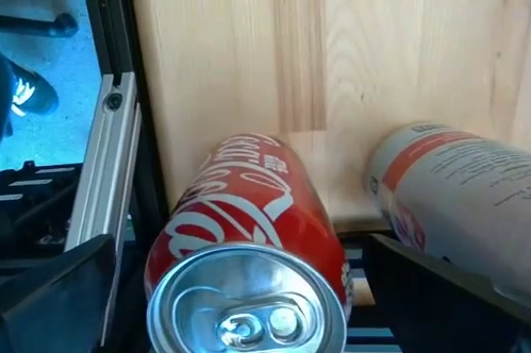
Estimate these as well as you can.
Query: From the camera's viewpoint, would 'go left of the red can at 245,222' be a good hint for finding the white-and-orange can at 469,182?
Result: no
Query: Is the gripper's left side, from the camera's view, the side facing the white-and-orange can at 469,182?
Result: no
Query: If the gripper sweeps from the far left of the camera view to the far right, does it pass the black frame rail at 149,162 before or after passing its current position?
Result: before
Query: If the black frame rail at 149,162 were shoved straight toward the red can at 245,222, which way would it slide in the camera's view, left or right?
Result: right
